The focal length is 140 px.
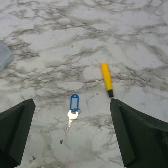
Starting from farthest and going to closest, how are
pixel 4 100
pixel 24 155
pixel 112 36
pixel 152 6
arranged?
pixel 152 6 > pixel 112 36 > pixel 4 100 > pixel 24 155

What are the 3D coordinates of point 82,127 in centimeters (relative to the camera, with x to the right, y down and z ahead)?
(-0.5, 11.3, 35.5)

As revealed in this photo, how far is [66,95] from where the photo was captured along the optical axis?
38.2cm

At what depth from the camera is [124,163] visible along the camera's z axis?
0.355ft

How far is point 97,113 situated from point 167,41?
0.304m

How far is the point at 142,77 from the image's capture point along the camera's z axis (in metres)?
0.393

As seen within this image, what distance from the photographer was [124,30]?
0.440m

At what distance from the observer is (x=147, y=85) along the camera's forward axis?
385 millimetres

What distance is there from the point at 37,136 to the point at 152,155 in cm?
33.6

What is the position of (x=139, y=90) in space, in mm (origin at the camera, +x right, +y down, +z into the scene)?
(149, 17, 382)

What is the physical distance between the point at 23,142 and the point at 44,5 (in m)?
0.494

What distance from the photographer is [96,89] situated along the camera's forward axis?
384mm

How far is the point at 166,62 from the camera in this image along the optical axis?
0.405 m

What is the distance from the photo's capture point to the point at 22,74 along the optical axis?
403 mm

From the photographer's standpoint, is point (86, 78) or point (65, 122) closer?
point (65, 122)

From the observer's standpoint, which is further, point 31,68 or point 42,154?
point 31,68

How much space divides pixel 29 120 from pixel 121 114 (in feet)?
0.292
